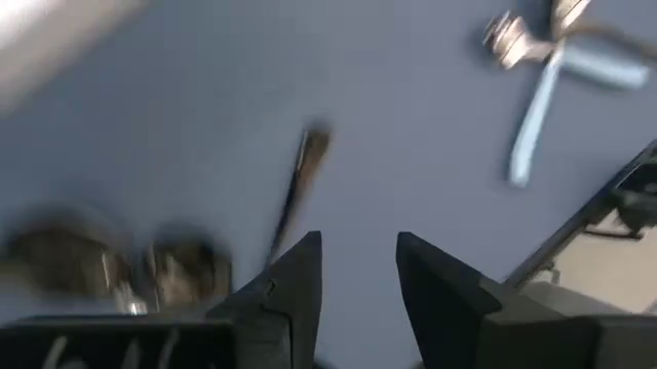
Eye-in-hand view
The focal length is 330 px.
Input: Is the surface at x=276, y=305 nearer to the camera than the thin dark utensil at x=298, y=185, or the other way round? Reply in plain English.
Output: Going with the surface at x=276, y=305.
Input: Estimate how far from the lens the surface at x=410, y=298 is. Use cm. Reply in plain English.
Output: The surface at x=410, y=298 sits about 9.2 centimetres away.
Input: Please compute the straight-line distance between the surface at x=403, y=36 and the thin dark utensil at x=298, y=185. Use cm. Reply in plain English.
Output: It's about 11.4 centimetres.
Input: I'm trying to figure out if the surface at x=403, y=36 or the surface at x=60, y=154 is closer to the camera. Which? Reply in plain English.
Output: Closer: the surface at x=60, y=154
Input: The surface at x=379, y=130 is how far from the camera, in cm? Reply in plain English.
Output: The camera is 21.4 centimetres from the surface at x=379, y=130.
